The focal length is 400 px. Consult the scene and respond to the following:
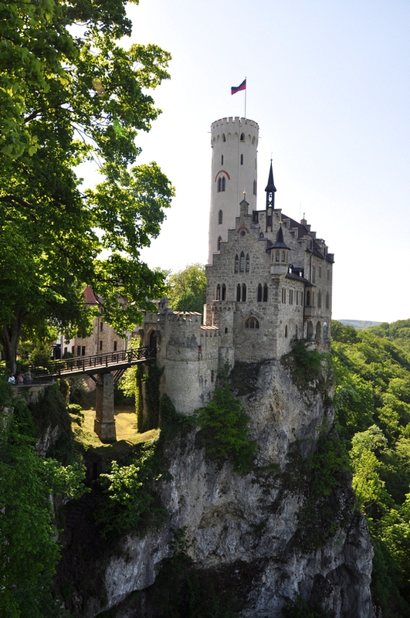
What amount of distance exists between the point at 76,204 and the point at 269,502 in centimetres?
2885

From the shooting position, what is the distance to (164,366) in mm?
32406

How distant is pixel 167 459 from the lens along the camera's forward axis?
29.6m

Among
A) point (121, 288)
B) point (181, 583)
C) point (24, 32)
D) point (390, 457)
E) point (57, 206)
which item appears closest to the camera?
point (24, 32)

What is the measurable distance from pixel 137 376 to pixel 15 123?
97.7 feet

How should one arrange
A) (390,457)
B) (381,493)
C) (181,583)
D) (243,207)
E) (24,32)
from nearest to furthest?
(24,32)
(181,583)
(243,207)
(381,493)
(390,457)

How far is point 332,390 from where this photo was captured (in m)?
44.9

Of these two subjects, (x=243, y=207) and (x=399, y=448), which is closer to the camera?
(x=243, y=207)

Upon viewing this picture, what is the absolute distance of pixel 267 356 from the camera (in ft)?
114

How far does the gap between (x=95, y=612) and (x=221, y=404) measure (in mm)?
15685

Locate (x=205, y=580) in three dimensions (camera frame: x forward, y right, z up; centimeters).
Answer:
(3105, 6, -2099)

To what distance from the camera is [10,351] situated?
24.1 meters

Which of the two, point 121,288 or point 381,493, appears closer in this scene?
point 121,288

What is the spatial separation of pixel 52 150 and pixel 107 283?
5.14 m

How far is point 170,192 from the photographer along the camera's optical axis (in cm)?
1756

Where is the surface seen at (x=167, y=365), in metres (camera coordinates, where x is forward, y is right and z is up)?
(32.22, -3.04, -4.49)

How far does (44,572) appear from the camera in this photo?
49.8 ft

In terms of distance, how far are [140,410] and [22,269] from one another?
23.4 m

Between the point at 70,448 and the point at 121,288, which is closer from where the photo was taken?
the point at 121,288

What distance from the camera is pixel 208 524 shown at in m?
32.2

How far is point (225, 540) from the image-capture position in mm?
32375

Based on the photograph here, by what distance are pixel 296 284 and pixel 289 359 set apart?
24.2ft

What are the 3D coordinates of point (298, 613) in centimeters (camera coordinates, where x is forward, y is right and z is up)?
(3145, 732, -2386)
